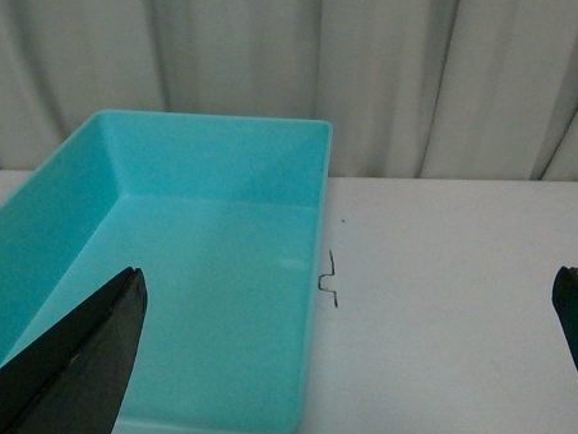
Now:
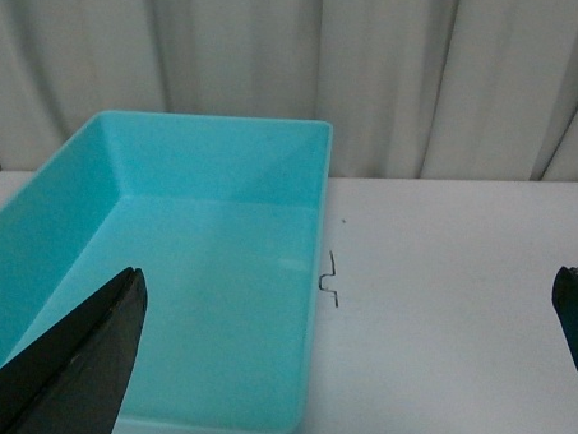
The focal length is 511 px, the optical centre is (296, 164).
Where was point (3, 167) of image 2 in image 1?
[1, 166]
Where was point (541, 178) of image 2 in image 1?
[541, 177]
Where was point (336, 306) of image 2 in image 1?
[335, 307]
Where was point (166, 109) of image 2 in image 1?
[165, 108]
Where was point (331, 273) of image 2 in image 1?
[330, 273]
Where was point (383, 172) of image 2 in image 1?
[383, 172]
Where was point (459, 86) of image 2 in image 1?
[460, 85]
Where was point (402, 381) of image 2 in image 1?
[402, 381]
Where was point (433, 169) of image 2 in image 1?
[433, 168]
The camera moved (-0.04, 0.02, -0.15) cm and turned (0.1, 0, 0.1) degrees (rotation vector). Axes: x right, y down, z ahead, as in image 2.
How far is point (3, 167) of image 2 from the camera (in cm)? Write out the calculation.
In image 1: (1, 166)
Lens distortion: small
With the camera's turn undone = (1, 166) rotated by (-0.1, 0, -0.1) degrees = (1, 167)
Parallax in x = 1 - 3 = -2 px, too small to triangulate
Depth ~ 60.6 cm
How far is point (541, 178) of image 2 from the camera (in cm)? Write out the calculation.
In image 1: (541, 177)
Lens distortion: small
With the camera's turn undone = (541, 177) rotated by (-0.1, 0, -0.1) degrees = (541, 177)
Parallax in y = 177 - 178 = -1 px, too small to triangulate
Depth ~ 60.9 cm
